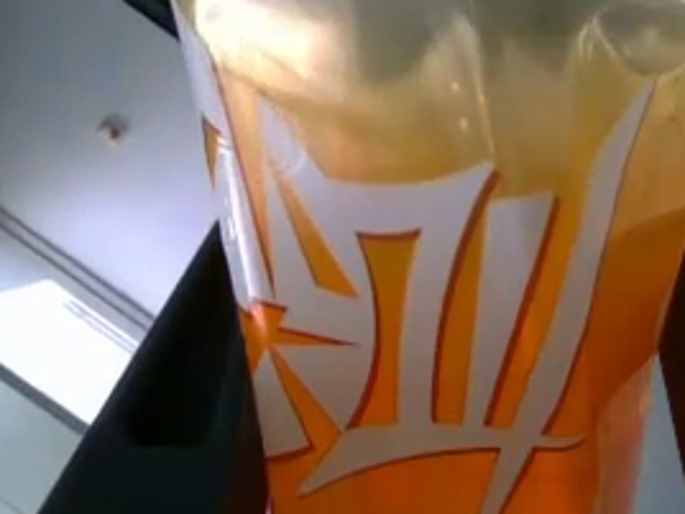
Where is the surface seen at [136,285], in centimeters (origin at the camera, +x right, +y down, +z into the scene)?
(-101.3, 14.1, 427.0)

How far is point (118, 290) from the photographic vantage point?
14.078ft

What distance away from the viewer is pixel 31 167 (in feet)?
14.058

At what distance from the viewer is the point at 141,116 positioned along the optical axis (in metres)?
4.210

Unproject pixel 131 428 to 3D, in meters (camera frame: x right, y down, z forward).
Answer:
(-0.021, 0.017, 0.085)

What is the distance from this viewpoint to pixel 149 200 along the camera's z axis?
166.81 inches

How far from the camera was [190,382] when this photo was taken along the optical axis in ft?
0.304

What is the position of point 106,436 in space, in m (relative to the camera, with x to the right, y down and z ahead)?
(-0.022, 0.017, 0.083)

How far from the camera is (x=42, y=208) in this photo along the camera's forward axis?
4.295m

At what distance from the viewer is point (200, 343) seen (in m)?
0.097

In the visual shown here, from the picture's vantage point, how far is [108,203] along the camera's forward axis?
4.259 meters

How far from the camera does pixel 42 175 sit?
14.048 ft
